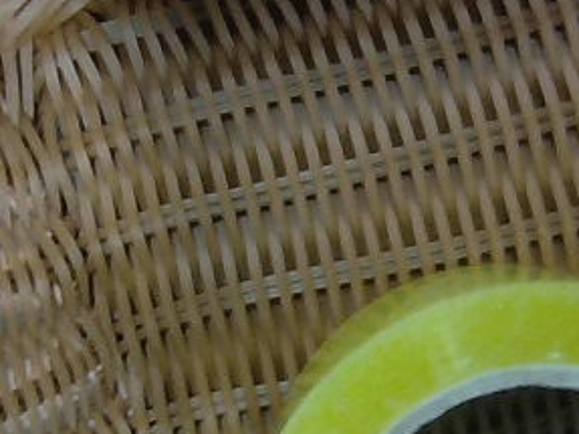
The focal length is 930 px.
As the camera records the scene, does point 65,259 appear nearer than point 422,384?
No

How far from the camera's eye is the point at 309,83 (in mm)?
230

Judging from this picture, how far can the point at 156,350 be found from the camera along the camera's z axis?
0.23m

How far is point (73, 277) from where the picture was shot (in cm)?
23.2

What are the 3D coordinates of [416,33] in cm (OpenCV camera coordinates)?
(3.1, -4.4, 22.8)

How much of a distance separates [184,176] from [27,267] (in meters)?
0.04

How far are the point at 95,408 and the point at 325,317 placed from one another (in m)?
0.06

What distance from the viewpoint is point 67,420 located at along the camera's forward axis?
222mm

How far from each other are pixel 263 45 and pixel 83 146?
0.166 feet

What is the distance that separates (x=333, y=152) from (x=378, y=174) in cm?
1.2

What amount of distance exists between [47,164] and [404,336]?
0.341ft

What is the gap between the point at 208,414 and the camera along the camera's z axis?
234mm

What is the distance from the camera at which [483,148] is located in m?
0.23

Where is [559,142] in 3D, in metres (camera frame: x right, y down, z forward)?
(0.065, -0.018, 0.227)

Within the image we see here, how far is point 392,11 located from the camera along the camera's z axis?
0.751ft

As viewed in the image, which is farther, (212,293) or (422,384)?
(212,293)

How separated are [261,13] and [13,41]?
0.06 metres

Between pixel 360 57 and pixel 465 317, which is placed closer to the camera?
pixel 465 317

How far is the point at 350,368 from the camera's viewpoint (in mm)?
178

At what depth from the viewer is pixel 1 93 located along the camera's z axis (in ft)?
0.74

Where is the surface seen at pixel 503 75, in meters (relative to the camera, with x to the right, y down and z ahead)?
(0.052, -0.034, 0.228)
